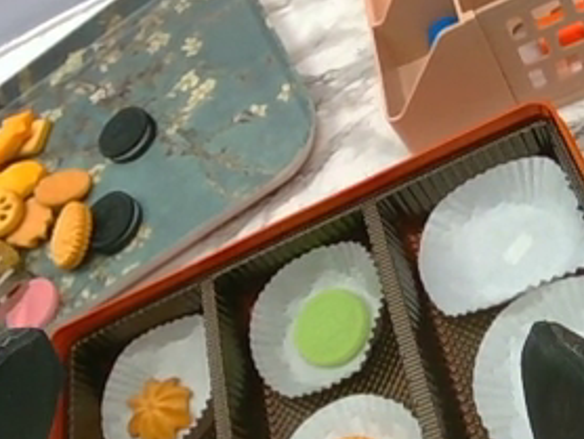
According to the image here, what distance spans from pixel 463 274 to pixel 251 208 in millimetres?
169

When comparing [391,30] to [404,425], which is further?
[391,30]

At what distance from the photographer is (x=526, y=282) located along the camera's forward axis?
0.413 meters

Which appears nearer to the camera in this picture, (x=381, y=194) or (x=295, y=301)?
(x=381, y=194)

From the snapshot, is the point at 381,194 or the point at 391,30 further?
the point at 391,30

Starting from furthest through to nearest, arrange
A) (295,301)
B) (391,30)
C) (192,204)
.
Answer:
(192,204) → (391,30) → (295,301)

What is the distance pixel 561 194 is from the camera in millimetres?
416

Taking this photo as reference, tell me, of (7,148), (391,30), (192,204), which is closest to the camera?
(391,30)

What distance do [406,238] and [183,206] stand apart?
18.7cm

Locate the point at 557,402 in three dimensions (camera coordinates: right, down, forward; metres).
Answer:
(0.041, 0.029, 0.127)

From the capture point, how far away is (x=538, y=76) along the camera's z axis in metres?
0.453

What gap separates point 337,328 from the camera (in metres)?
0.449

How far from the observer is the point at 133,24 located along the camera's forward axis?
2.410 feet

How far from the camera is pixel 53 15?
828 millimetres

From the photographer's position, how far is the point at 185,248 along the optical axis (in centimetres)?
55.6

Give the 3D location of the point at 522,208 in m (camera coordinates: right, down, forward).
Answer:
(0.122, -0.005, 0.432)

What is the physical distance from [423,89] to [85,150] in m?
0.326

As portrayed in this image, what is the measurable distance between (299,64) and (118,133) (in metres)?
0.152

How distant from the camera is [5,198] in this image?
0.642 meters

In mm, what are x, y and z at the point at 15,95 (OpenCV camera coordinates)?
(-255, -114, 769)

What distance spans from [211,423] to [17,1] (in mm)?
529

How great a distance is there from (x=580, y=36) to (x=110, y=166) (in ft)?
1.186

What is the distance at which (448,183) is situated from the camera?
1.433ft
